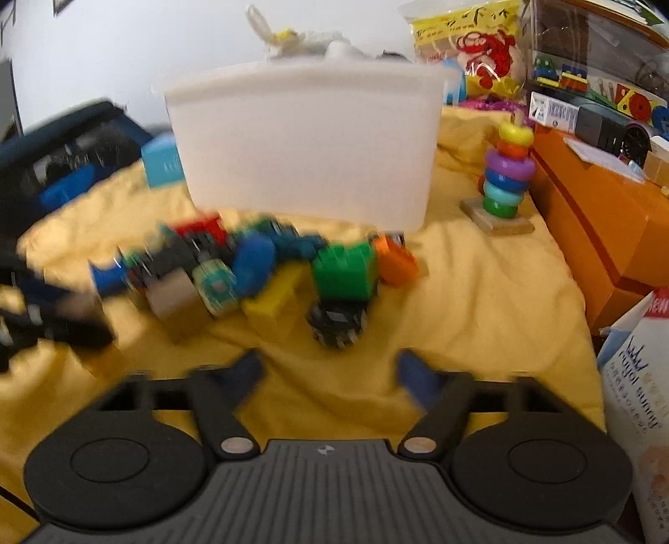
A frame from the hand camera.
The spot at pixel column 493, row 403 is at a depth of 3 inches.
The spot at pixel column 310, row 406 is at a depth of 6 inches.
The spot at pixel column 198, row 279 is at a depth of 7 inches.
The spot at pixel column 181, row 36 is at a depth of 26 inches.
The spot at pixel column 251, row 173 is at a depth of 10 inches.
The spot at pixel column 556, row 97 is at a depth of 12 inches.
